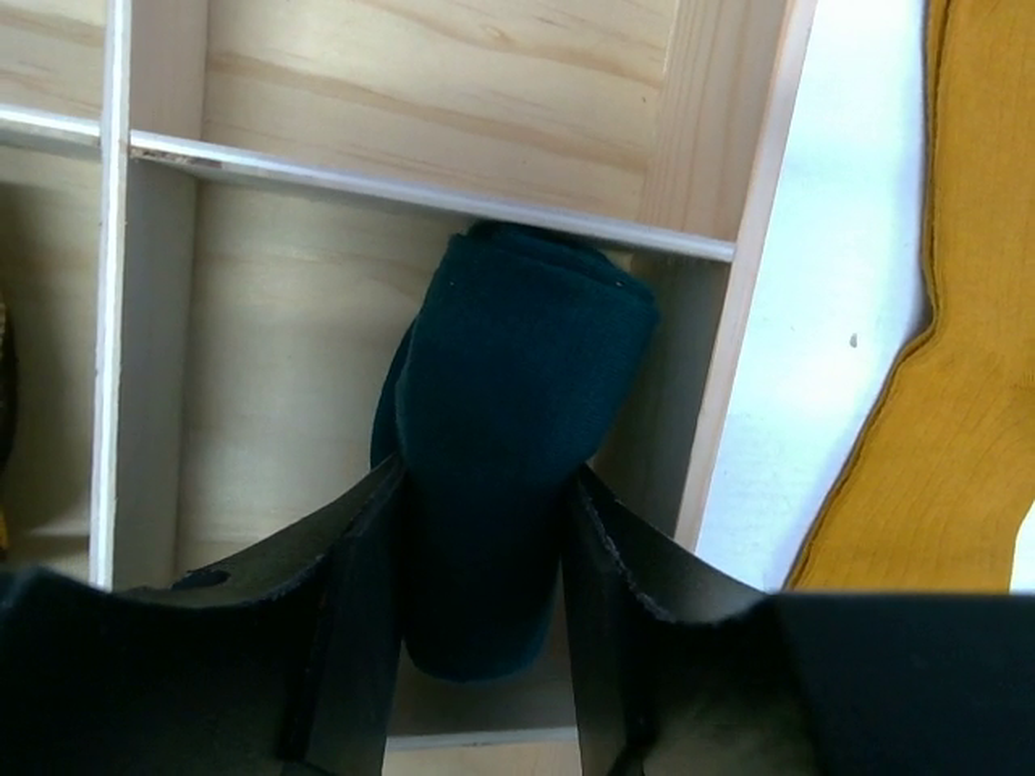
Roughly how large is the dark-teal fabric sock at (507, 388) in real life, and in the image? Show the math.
Real size ≈ 8.9 cm
Edges: (412, 657), (561, 238)
Apparent size = √((561 - 412)² + (657 - 238)²) = 445 px
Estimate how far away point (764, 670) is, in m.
0.036
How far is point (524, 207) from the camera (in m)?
0.106
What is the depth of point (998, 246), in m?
0.186
